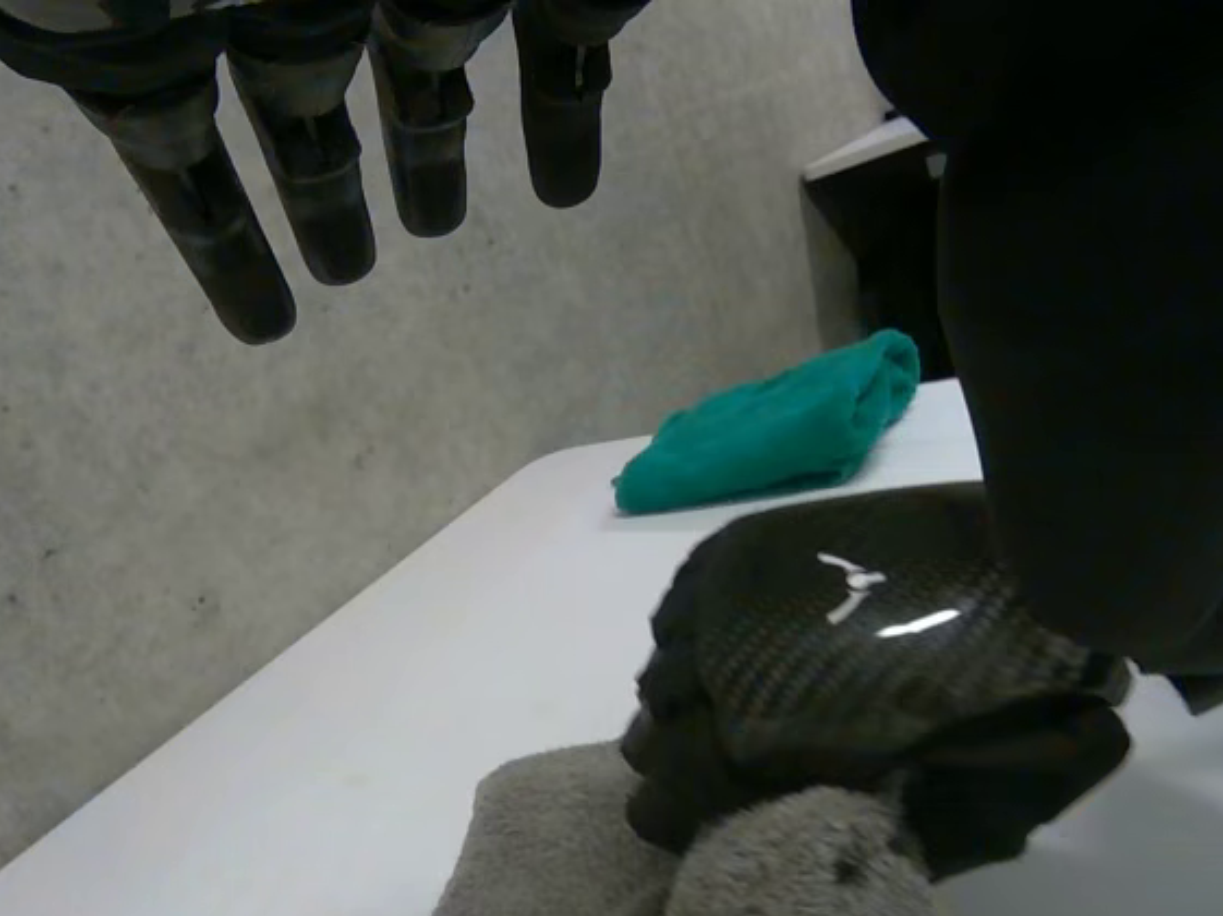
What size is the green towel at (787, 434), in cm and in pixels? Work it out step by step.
Actual span ≈ 24.5 cm
Edge pixels: (617, 499), (915, 386)
Span in the image = √((915 - 617)² + (499 - 386)²) = 319 px
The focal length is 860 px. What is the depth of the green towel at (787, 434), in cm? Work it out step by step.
Distance = focal length × actual span / span in the image = 860 × 24.5 / 319 = 66.1 cm
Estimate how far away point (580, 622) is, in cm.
56.9
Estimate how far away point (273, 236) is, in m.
0.765
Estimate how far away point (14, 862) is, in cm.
57.4
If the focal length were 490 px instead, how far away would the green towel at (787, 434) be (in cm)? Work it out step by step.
Distance = focal length × actual span / span in the image = 490 × 24.5 / 319 = 37.6 cm
